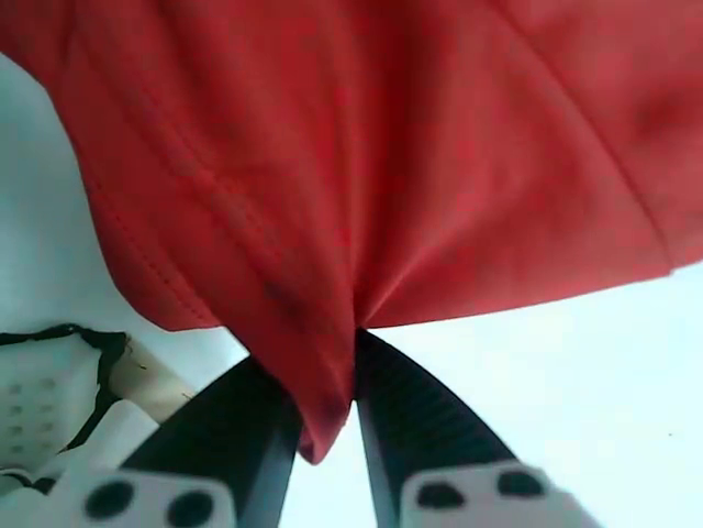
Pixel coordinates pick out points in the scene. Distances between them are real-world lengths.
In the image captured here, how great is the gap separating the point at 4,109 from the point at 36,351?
6.9 centimetres

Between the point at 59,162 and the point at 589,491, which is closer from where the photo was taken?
the point at 59,162

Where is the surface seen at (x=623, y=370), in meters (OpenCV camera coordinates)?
(0.073, 0.030, 0.140)

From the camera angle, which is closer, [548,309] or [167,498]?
[167,498]

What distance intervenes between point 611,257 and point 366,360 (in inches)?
2.65

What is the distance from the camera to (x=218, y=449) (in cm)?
8.7

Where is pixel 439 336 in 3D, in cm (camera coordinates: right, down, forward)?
(2.2, 2.0, 13.8)

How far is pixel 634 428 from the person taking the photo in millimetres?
149

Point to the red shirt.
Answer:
(385, 154)

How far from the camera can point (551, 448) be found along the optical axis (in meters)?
0.15

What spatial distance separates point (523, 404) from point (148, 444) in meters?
0.10

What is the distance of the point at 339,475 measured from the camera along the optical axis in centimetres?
16.7

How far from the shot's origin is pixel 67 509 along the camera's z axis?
0.224 ft

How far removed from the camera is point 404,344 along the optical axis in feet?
0.46

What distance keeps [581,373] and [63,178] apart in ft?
0.49

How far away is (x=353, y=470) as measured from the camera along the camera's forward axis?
16.6 centimetres

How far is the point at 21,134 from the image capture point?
12.3 centimetres
